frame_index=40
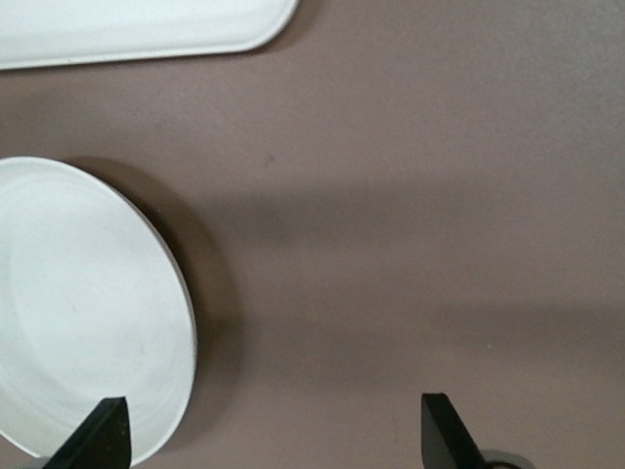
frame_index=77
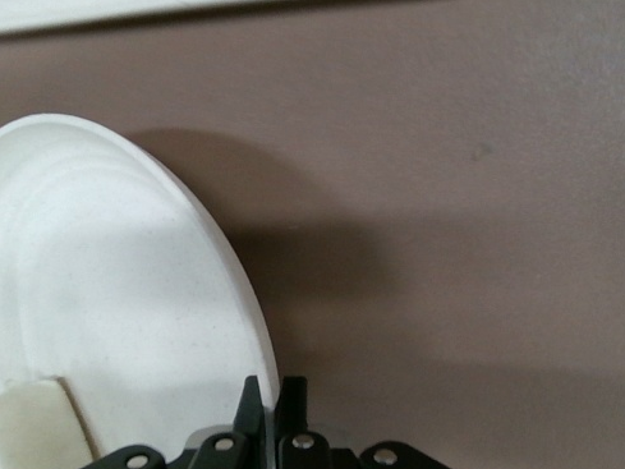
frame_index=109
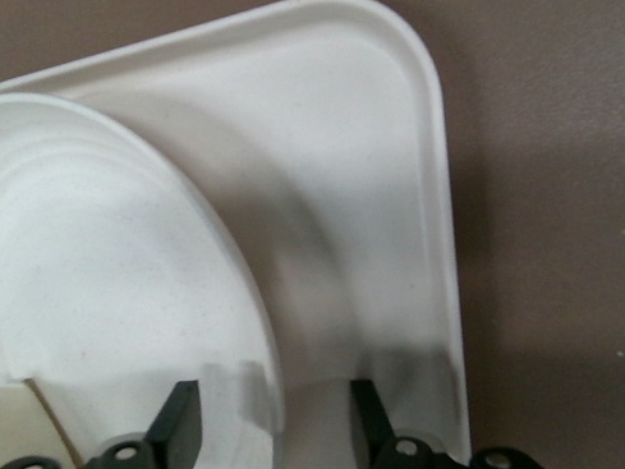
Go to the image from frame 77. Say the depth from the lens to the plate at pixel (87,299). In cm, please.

20.1 cm

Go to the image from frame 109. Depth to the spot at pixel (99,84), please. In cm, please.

18.0 cm

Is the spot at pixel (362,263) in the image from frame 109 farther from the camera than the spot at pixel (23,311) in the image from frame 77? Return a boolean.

False

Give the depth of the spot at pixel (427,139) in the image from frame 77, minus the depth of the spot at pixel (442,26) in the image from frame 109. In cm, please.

3.8 cm

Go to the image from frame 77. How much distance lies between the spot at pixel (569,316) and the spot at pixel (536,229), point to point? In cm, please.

3.1 cm

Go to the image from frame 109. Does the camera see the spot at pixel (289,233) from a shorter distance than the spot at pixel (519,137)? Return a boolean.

False

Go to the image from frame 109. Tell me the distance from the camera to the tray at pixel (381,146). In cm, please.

14.1 cm

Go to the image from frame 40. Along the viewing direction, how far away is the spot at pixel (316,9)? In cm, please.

23.1 cm

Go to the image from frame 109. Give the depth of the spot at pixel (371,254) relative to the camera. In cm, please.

14.7 cm

